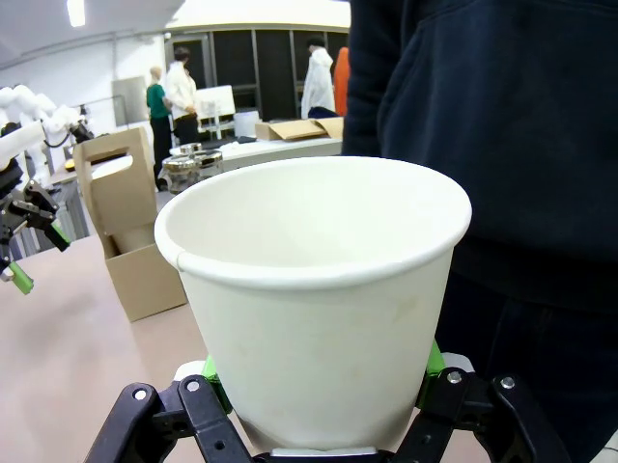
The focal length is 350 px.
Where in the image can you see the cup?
[319, 298]

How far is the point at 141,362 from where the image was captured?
333 mm

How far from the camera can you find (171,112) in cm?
380.3

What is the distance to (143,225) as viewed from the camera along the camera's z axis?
47.4cm

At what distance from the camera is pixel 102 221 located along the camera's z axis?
425mm

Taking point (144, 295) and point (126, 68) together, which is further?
point (126, 68)

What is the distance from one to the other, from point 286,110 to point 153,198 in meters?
6.680

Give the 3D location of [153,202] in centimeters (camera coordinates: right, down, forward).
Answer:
(-22.1, -5.2, 46.4)

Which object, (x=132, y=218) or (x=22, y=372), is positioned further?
(x=132, y=218)

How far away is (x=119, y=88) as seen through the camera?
497.7 cm

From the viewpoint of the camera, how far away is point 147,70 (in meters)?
5.154

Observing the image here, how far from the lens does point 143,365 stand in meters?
0.329

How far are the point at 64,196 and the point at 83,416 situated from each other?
6.583 feet

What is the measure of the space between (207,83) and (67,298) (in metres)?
6.130

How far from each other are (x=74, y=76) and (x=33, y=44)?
101.1cm

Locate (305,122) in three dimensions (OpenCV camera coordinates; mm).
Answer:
(-18, -598, 1734)

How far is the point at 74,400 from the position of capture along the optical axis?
275 millimetres

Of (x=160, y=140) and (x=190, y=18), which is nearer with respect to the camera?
(x=160, y=140)
